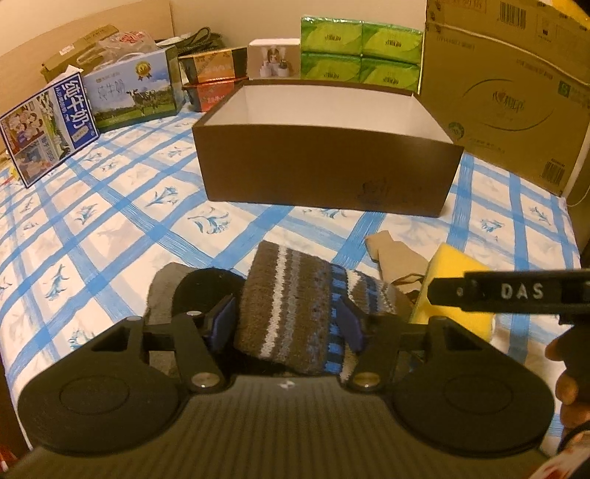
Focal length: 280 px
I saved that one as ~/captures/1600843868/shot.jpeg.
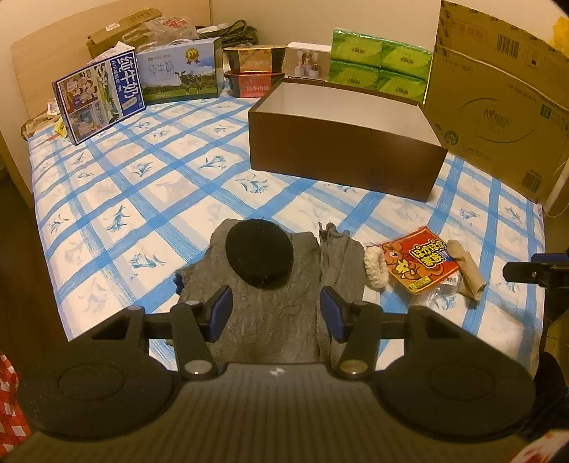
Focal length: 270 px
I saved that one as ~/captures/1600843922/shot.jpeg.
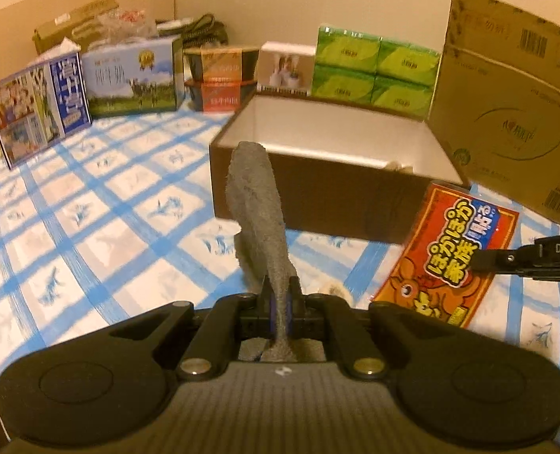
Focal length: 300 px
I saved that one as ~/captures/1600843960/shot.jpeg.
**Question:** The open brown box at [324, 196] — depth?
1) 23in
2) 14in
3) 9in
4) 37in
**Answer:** 2

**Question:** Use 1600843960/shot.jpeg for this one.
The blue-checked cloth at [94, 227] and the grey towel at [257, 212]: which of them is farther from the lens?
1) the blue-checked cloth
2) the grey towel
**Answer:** 1

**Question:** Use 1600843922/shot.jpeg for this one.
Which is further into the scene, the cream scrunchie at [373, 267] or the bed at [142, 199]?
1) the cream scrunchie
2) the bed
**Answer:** 2

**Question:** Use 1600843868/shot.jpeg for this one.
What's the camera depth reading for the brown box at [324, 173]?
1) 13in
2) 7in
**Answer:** 1

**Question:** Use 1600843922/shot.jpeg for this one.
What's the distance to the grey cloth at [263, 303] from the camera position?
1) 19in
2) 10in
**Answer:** 2

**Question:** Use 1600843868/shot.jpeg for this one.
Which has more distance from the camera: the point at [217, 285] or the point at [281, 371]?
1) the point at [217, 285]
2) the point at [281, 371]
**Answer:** 1

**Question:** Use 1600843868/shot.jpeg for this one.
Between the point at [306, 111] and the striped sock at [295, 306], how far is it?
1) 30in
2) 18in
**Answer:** 2

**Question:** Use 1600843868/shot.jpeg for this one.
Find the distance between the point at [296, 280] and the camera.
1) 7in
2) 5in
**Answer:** 1

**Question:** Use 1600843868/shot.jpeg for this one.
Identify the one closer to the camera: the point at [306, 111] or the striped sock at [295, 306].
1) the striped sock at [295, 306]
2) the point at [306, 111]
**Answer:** 1

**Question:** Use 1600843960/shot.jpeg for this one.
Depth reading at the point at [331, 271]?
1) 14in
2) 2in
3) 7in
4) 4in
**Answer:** 1

